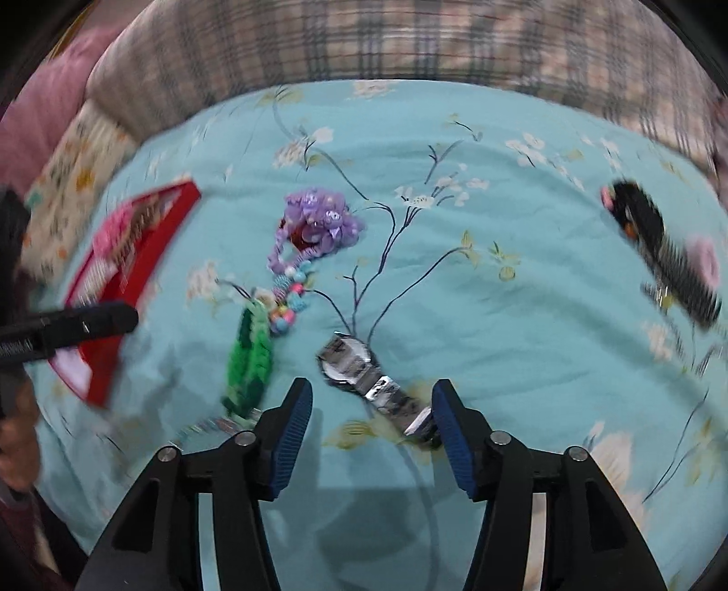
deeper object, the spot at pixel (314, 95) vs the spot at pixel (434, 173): spot at pixel (314, 95)
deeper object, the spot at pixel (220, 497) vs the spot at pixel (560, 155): spot at pixel (560, 155)
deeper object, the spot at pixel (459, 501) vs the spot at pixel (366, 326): spot at pixel (366, 326)
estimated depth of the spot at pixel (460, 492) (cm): 10.4
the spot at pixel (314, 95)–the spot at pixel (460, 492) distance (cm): 44.2
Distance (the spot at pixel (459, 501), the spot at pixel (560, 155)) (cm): 28.7
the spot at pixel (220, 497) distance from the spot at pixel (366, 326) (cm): 12.7
